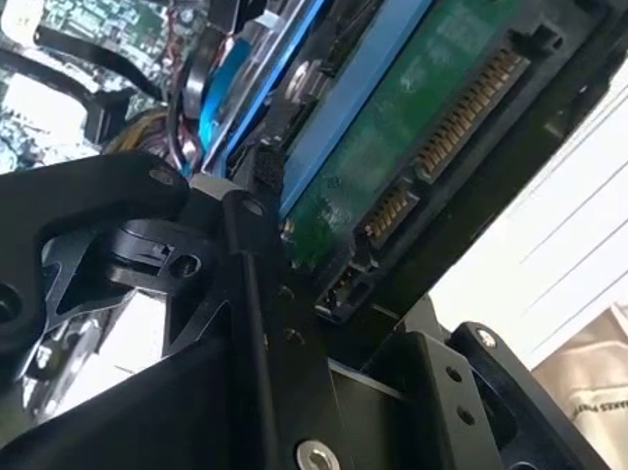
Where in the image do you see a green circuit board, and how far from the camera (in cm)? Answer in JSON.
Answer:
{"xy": [398, 108], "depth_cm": 11.0}

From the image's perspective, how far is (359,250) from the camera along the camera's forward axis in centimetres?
10.6

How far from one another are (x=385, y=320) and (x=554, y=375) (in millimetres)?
626

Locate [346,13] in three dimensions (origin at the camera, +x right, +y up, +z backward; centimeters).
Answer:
(0.9, 6.1, -15.1)

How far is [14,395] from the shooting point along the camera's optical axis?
65 mm

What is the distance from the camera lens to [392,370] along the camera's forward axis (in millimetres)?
106

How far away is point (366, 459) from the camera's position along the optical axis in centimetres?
7.9

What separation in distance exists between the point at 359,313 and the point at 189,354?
1.65 inches

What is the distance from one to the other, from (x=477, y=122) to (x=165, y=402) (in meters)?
0.07

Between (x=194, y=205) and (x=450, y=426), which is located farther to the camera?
(x=194, y=205)

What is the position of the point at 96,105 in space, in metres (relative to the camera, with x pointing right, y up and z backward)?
(-0.063, 0.037, -0.154)

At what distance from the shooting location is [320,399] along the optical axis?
0.242 ft

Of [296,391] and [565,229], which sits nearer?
[296,391]

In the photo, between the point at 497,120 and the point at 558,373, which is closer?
the point at 497,120

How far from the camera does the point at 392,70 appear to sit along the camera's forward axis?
0.12 m

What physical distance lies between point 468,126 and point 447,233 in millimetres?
19

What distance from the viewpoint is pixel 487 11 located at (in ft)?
0.31

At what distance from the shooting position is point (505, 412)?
107 millimetres
